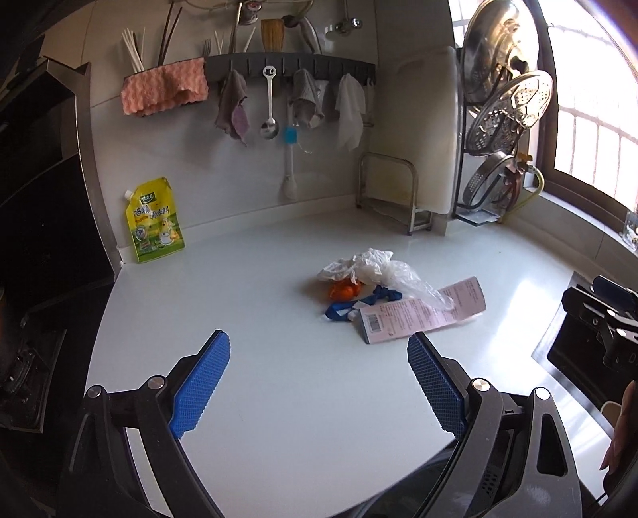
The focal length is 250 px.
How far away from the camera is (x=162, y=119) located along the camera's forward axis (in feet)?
1.240

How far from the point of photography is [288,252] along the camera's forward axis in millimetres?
482

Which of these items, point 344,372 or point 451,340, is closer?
point 344,372

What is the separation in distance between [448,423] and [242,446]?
0.199 meters

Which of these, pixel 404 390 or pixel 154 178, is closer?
pixel 404 390

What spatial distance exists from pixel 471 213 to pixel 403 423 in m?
0.537

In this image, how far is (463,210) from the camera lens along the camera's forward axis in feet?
1.705

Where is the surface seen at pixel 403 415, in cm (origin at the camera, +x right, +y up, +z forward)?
(8.4, -14.8, 20.1)

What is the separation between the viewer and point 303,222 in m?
0.609

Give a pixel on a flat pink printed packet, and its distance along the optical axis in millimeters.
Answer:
(423, 311), 309 millimeters

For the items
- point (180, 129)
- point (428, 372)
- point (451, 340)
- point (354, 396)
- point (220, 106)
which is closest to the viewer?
point (428, 372)

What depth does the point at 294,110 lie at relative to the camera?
1.473 ft

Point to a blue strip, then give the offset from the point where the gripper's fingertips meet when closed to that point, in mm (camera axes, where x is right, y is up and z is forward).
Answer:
(351,305), offset (45, -19, 206)

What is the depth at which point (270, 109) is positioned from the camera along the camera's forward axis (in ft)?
1.425

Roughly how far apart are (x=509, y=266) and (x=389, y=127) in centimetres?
43.3

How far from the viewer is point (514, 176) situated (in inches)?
15.15

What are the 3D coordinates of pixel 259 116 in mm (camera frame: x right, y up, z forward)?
(-136, 344, 474)

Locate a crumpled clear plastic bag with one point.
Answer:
(377, 271)

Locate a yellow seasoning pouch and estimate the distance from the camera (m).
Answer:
(156, 221), 0.462 m

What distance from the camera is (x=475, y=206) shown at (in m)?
0.465

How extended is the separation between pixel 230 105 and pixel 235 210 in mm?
262
